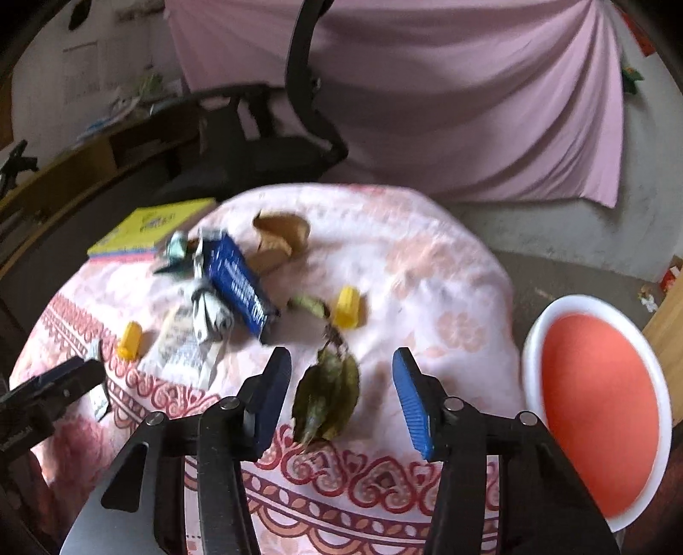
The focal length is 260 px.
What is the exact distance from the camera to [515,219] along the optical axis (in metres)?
0.958

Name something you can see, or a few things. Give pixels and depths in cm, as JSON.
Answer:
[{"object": "dark green leaf", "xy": [327, 395], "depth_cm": 11.4}, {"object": "blue wrapper", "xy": [237, 282], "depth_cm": 15.8}]

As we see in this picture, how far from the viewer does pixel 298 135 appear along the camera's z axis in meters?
0.831

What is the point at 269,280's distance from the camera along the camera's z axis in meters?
0.210

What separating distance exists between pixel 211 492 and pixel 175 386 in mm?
117

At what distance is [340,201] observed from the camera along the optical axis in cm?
27.1

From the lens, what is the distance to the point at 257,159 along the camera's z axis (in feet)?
1.918

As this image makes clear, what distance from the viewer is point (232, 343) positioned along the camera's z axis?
0.155 metres

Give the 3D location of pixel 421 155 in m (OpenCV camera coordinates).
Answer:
(0.303, -0.474, 0.843)

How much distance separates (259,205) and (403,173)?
773mm

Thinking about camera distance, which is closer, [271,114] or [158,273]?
[158,273]

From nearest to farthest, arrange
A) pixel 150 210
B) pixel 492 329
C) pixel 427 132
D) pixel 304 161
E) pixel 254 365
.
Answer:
pixel 254 365
pixel 492 329
pixel 150 210
pixel 304 161
pixel 427 132

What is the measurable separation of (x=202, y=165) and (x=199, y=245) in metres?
0.560

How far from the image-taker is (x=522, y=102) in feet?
1.966

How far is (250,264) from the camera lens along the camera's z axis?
19.9 centimetres

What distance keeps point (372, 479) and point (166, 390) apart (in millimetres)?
128

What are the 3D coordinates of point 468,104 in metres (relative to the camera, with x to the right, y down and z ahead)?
(0.457, -0.631, 0.675)

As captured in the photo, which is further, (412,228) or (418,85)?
(418,85)
